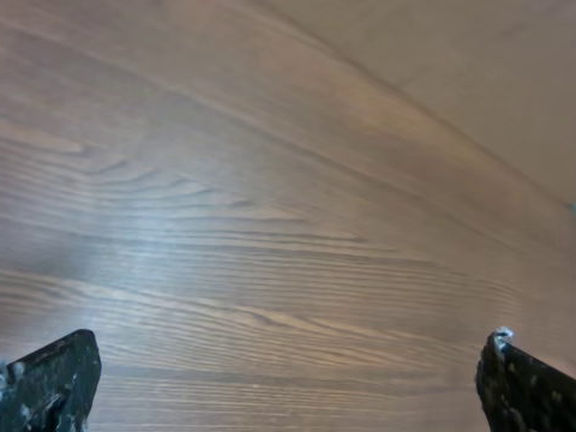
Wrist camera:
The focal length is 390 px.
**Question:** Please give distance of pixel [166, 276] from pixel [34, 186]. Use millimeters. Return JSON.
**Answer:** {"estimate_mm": 143}

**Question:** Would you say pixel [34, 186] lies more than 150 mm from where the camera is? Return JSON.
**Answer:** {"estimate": true}

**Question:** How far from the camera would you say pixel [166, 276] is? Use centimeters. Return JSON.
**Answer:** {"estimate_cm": 39.7}

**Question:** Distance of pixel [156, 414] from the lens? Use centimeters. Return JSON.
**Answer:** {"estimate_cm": 37.9}

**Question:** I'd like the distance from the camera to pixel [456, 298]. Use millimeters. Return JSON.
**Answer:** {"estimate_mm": 668}

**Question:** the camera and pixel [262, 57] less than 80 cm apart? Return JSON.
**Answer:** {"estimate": true}

